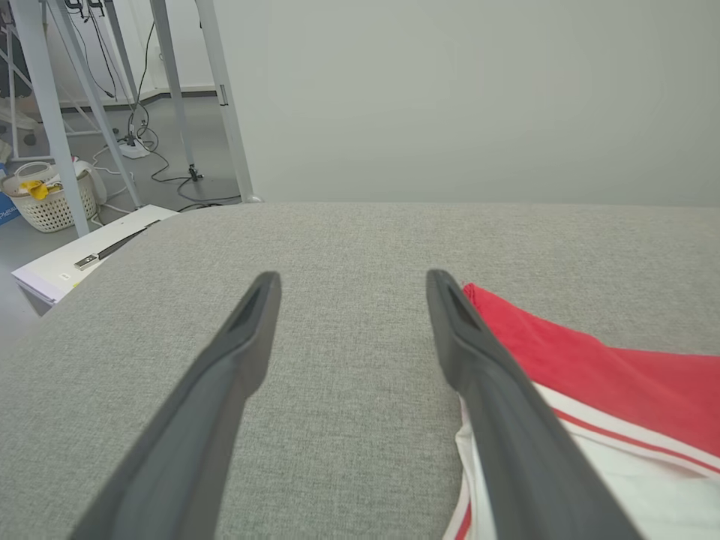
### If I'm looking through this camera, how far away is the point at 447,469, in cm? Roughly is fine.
Approximately 18 cm

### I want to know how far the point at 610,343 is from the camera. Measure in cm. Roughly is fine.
Approximately 23 cm

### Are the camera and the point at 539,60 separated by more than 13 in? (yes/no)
Yes

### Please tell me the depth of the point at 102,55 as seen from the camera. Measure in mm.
Approximately 1999 mm

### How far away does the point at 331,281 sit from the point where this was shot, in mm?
Approximately 289 mm

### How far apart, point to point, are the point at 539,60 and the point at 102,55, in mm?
Approximately 2545 mm

